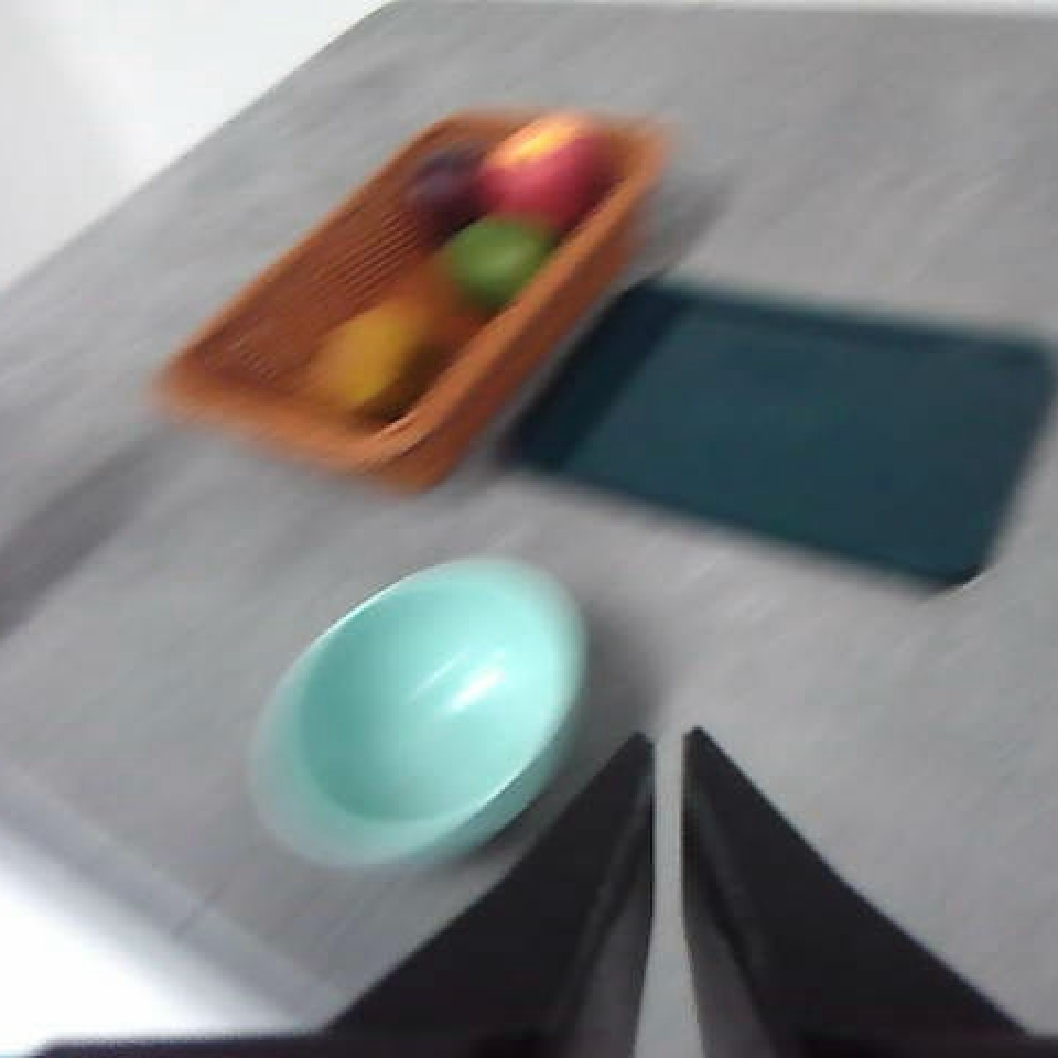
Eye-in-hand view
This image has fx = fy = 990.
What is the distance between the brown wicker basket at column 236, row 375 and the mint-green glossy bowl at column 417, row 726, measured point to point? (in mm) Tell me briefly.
About 276 millimetres.
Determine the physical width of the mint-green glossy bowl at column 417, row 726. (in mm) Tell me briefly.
Maybe 163 millimetres.
